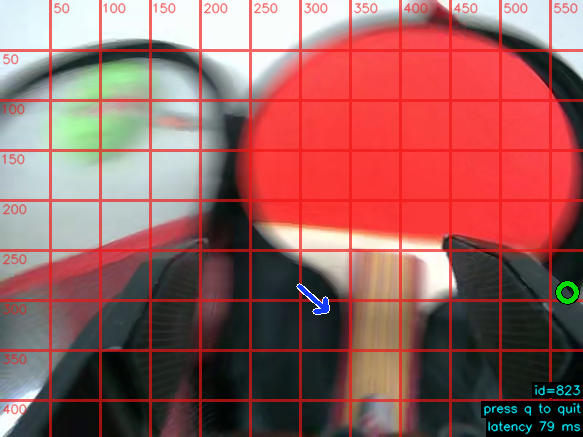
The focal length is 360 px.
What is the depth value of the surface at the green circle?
roughly 0.068 meters
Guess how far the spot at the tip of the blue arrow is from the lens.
roughly 0.154 meters
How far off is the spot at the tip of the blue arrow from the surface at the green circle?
roughly 0.097 meters
